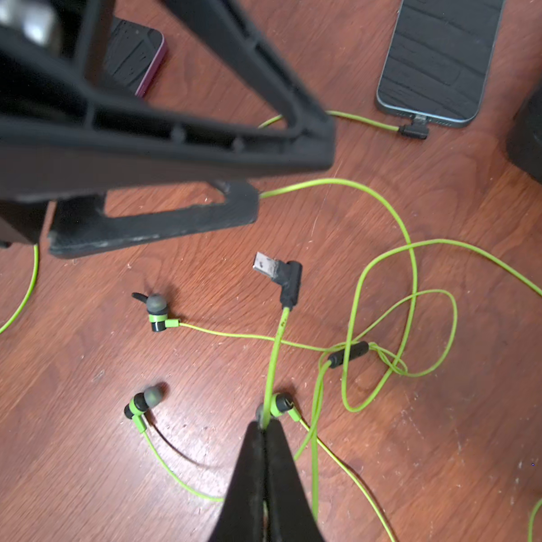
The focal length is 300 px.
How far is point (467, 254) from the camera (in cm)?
19.6
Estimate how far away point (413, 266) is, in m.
0.197
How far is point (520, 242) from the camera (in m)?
0.194
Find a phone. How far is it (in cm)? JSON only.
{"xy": [439, 55], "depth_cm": 21.9}
